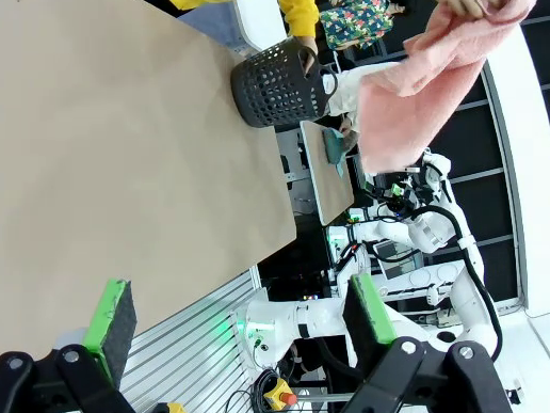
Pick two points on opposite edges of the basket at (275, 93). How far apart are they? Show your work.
Real size ≈ 20.4 cm
Opposite edges: (266, 50), (300, 120)
Size in pixels = √((300 - 266)² + (120 - 50)²) = 78 px
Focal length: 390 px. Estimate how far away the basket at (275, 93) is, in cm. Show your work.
Distance from the camera = focal length × real size / size in pixels = 390 × 20.4 / 78 = 102.0 cm
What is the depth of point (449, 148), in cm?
383.4
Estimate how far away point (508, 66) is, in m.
3.30
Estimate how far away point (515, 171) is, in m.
3.34
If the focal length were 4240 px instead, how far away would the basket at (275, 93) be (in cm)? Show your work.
Distance from the camera = focal length × real size / size in pixels = 4240 × 20.4 / 78 = 1108.9 cm
